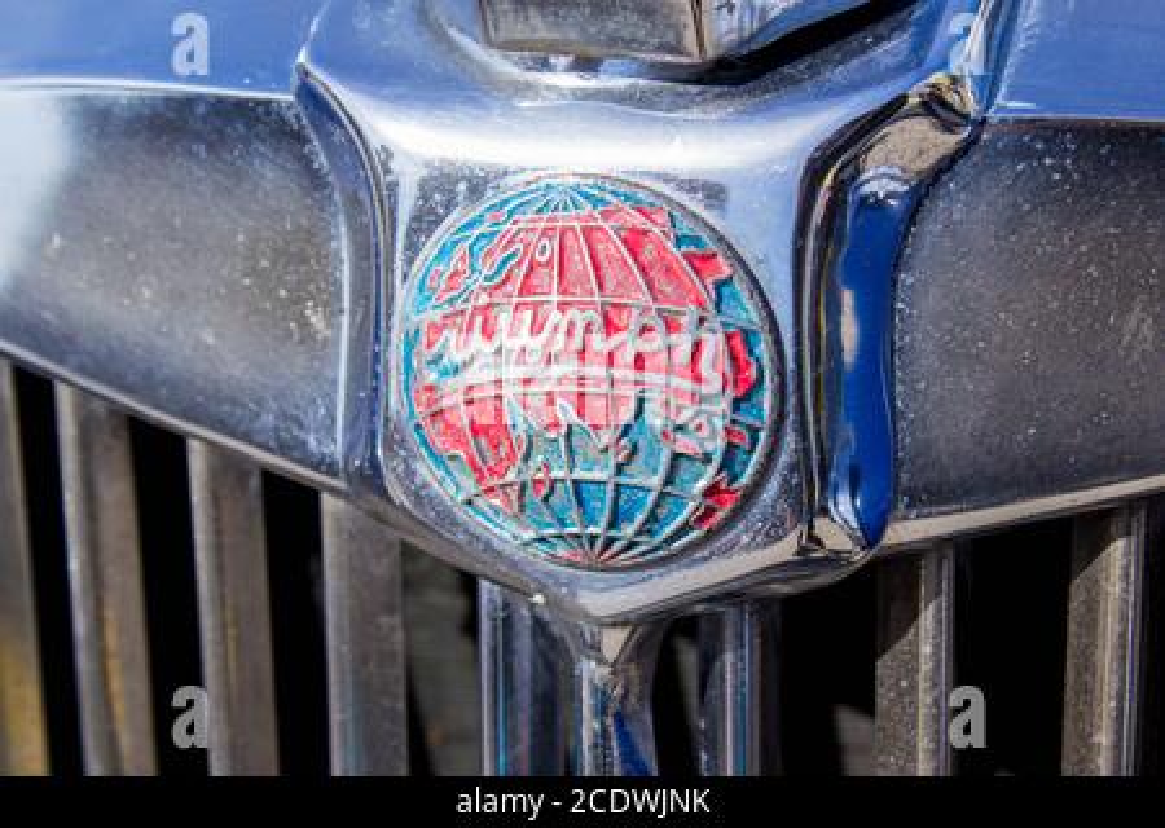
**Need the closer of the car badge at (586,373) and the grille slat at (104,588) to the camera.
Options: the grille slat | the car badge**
the car badge

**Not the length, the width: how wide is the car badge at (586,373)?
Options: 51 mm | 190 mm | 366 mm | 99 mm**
51 mm

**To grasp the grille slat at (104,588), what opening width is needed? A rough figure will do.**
11 mm

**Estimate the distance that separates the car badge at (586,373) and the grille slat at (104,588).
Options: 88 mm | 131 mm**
131 mm

